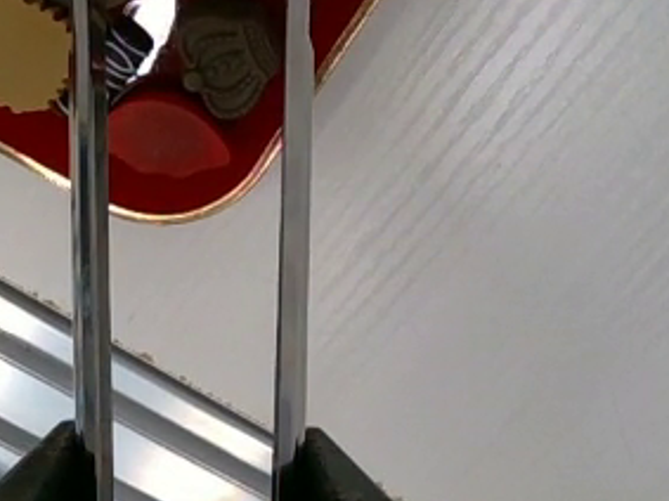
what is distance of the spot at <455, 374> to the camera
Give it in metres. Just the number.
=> 0.273
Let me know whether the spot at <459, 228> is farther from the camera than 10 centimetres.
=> Yes
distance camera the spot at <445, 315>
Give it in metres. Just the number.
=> 0.264
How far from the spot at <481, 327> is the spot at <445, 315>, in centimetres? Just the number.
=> 1.1
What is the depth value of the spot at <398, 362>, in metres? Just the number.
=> 0.271
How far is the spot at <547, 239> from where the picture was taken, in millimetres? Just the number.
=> 255
